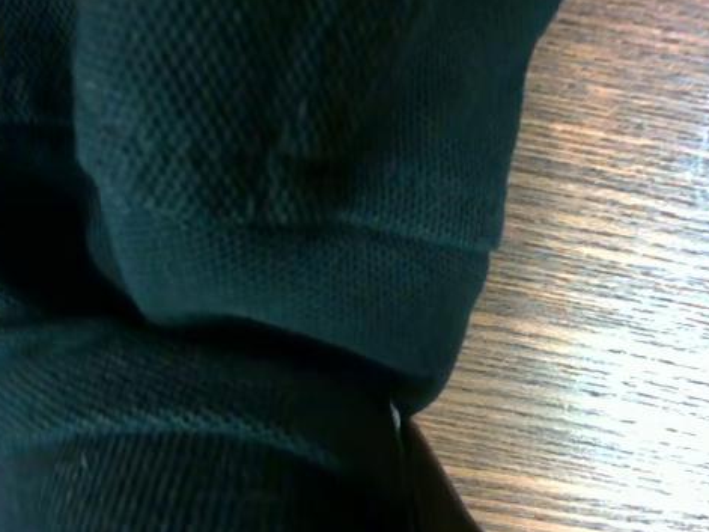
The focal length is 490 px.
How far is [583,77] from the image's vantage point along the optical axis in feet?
0.22

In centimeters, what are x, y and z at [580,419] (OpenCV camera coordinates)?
(4.2, 2.9, 8.9)

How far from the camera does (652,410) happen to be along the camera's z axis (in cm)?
8.5

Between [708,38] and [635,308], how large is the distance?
4.1 centimetres

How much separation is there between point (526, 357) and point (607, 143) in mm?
39

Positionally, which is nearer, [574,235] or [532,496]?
[574,235]

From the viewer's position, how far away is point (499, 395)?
8.9 cm

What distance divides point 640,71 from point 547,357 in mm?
48

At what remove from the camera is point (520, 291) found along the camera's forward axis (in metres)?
0.08

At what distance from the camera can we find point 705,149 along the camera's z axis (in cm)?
6.8

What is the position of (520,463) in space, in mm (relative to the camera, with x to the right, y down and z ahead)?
(33, 39, 95)

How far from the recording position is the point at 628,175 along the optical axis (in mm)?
71

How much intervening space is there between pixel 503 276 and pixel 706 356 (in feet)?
0.12

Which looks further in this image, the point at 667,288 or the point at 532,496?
the point at 532,496

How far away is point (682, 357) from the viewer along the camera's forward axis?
0.264 feet

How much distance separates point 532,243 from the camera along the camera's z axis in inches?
3.06

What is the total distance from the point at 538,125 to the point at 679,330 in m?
0.04

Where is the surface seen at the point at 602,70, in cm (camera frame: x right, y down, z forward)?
(3.5, -2.8, 6.6)

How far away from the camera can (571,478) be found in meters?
0.09
